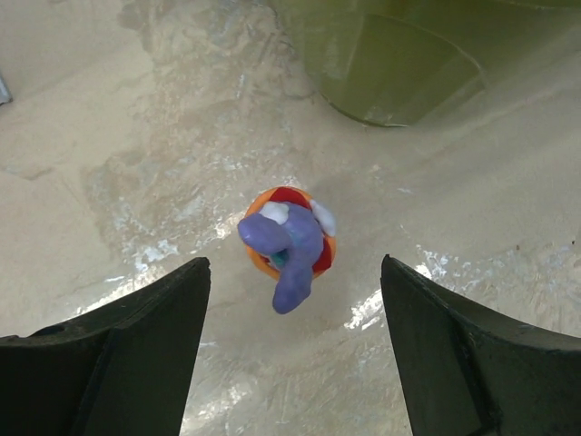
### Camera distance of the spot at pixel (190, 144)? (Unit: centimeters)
The spot at pixel (190, 144) appears at a camera distance of 23.5 cm.

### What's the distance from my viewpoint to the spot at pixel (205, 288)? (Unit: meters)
Looking through the camera, the spot at pixel (205, 288) is about 0.144 m away.

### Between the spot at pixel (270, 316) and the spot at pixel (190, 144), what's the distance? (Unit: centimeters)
Measured point to point, the spot at pixel (270, 316) and the spot at pixel (190, 144) are 12.4 cm apart.

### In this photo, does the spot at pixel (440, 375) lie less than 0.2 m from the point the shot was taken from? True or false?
true

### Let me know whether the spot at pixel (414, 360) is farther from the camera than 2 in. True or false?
true

